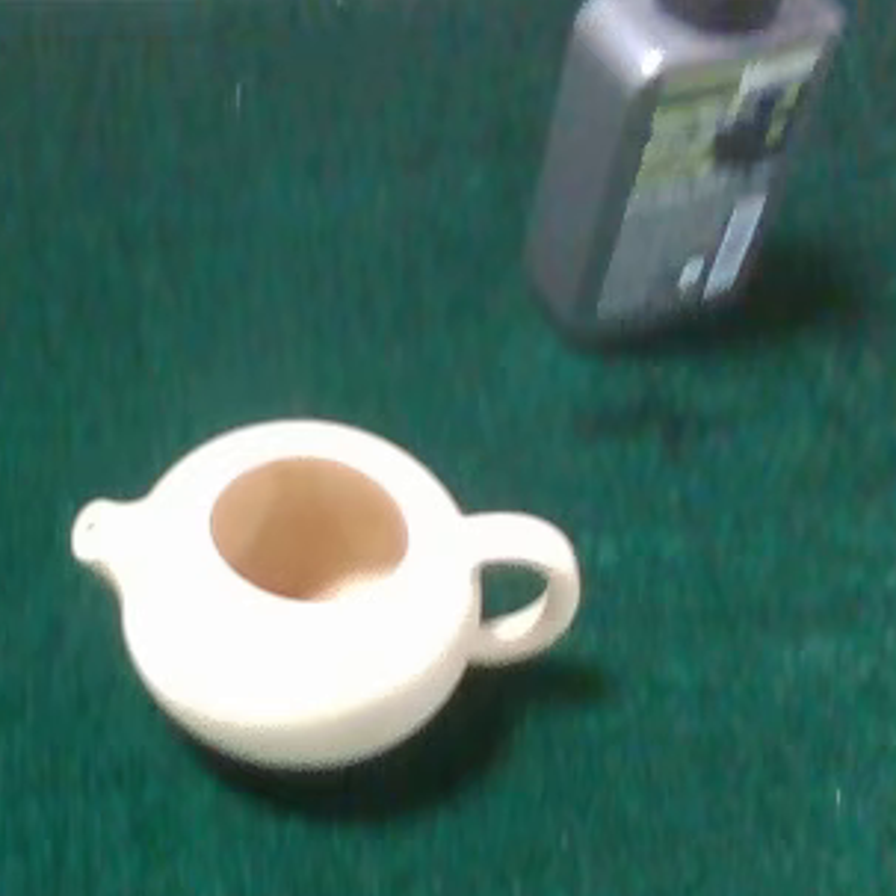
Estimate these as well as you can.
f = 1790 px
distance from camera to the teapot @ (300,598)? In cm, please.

44.2 centimetres

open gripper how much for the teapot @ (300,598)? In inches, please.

3.3 inches

